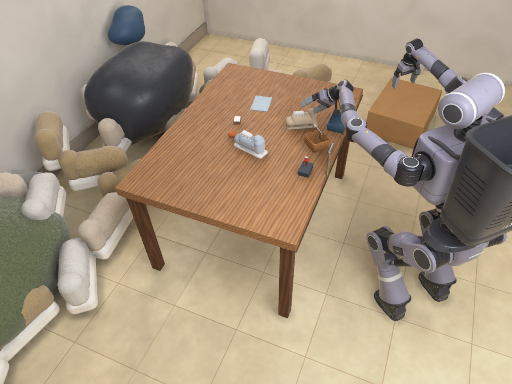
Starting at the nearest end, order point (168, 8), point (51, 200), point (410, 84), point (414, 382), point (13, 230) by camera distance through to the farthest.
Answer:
point (414, 382) → point (13, 230) → point (51, 200) → point (410, 84) → point (168, 8)

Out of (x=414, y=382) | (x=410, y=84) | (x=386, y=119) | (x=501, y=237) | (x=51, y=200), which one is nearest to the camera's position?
(x=501, y=237)

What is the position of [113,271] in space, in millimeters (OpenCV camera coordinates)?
(-847, 472, 2453)

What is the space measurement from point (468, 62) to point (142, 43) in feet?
9.256

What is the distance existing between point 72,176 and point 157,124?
2.228 ft

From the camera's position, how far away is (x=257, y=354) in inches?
82.21

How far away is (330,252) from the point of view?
8.221ft

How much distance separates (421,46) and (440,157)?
2.219 ft

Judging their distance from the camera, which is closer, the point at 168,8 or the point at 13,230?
the point at 13,230

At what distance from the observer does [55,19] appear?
269.8 cm

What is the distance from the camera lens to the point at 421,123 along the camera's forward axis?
2.999 m

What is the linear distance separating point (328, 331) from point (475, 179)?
3.820 feet

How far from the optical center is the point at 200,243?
8.460 feet

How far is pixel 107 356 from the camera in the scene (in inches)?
82.74

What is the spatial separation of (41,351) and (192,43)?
10.711ft

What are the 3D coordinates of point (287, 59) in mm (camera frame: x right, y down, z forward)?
(315, -1323, 4123)

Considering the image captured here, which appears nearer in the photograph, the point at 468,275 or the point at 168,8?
the point at 468,275

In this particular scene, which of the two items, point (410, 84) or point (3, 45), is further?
point (410, 84)

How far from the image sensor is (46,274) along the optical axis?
7.131 feet

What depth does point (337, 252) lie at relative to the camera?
98.59 inches

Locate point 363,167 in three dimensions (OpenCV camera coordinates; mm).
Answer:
(785, -179, 3014)

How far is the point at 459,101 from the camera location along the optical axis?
1.399m

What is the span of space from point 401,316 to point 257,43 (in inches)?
99.08
